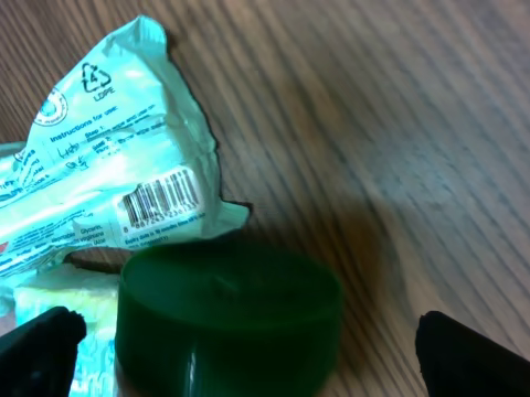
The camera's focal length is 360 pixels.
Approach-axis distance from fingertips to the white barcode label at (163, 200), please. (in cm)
~3.6 cm
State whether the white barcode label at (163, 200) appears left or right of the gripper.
left
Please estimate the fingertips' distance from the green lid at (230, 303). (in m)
~0.009 m
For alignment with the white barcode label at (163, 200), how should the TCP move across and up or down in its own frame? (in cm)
left by 3.0 cm, up by 2.0 cm
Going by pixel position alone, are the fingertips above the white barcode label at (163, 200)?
no
